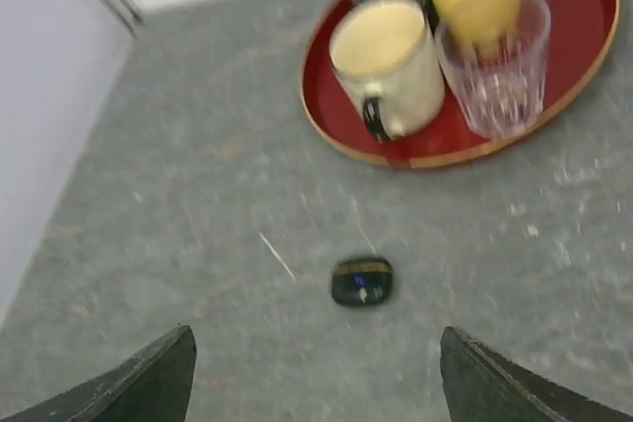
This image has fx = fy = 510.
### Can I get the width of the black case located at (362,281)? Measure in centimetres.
About 5.2 cm across.

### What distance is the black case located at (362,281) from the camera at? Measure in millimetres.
Roughly 421 mm.

